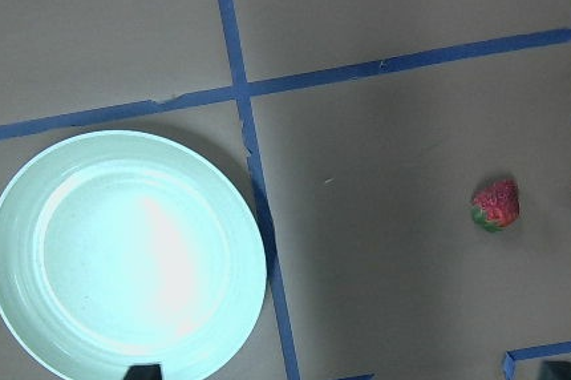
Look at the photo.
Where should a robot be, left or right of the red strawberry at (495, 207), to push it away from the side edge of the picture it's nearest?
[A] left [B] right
B
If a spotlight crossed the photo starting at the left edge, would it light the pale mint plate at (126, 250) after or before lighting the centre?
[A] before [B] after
A
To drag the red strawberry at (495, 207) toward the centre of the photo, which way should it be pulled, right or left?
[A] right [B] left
B
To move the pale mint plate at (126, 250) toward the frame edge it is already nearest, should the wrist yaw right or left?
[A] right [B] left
A
